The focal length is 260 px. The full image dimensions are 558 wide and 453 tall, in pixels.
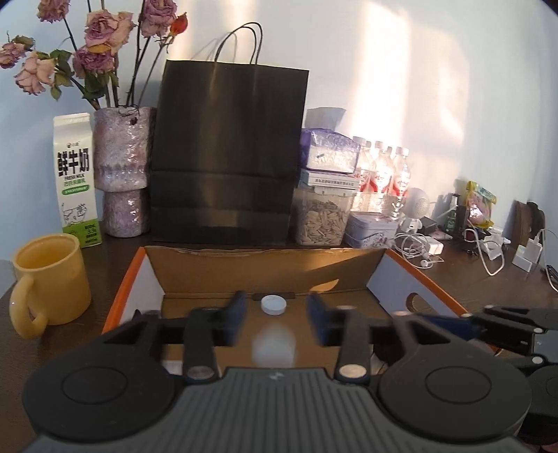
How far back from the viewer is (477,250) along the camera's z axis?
1.921ft

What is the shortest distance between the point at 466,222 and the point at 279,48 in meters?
0.705

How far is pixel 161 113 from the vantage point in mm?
374

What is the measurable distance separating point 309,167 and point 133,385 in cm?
42.1

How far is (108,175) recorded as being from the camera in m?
0.372

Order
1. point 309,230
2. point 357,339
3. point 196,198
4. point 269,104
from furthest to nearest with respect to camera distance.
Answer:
point 309,230 → point 196,198 → point 269,104 → point 357,339

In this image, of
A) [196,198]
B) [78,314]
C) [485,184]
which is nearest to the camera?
[78,314]

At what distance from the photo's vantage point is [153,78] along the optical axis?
0.424 metres

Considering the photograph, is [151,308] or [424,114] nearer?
[151,308]

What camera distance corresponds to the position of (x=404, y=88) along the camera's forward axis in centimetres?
53.6

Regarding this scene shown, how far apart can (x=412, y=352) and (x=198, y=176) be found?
42.6 centimetres

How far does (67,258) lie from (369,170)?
592 mm

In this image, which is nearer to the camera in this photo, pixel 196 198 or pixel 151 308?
pixel 151 308

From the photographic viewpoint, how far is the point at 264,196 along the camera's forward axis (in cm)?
45.8

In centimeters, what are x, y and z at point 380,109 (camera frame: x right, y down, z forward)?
(25.2, -30.1, 54.9)

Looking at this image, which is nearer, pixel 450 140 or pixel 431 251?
pixel 431 251

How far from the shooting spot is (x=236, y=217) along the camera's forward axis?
464 millimetres

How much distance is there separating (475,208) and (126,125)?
3.223ft

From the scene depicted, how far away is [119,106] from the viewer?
338mm

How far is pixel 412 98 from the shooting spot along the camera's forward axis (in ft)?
1.811

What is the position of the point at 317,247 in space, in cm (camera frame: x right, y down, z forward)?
(8.0, 3.0, 50.5)

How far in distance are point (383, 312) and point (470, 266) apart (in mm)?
371

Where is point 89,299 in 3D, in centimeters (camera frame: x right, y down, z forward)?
(-23.2, 8.3, 25.3)
